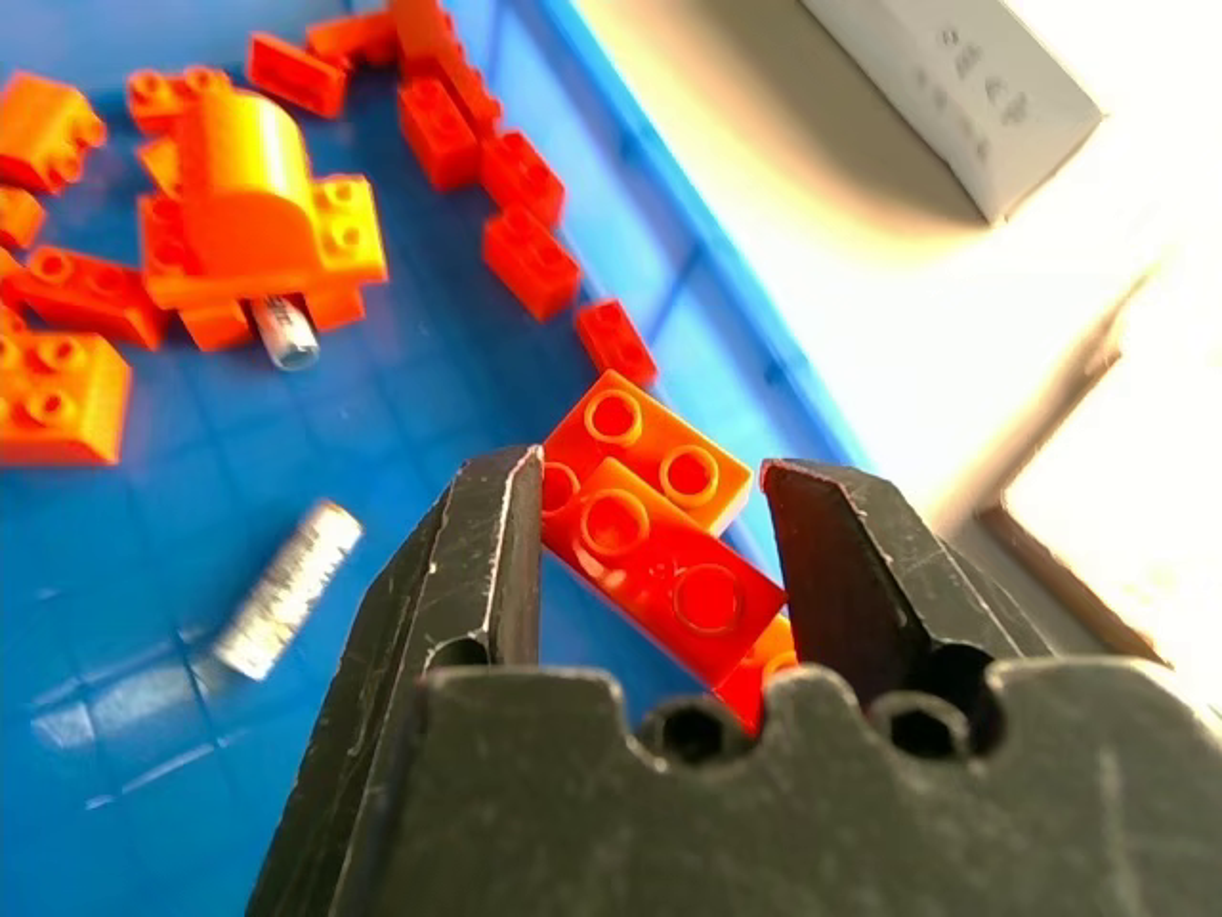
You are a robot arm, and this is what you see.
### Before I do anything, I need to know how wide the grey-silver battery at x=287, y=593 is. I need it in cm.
Approximately 1.4 cm.

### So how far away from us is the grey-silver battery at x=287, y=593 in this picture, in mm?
Close to 180 mm.

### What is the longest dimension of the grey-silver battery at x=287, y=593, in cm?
I'd guess 4.4 cm.

